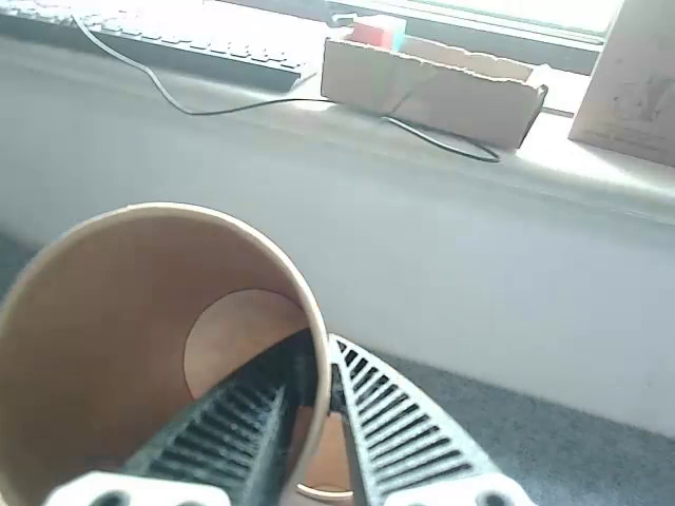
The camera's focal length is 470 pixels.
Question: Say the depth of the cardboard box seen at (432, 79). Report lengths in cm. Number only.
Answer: 38.2

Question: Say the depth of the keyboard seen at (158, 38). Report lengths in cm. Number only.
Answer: 45.2

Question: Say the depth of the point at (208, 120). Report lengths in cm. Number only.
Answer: 48.9

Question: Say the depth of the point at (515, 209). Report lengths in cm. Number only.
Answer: 43.6

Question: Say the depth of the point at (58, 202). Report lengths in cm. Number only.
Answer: 61.0

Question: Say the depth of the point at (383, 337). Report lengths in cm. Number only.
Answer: 55.7

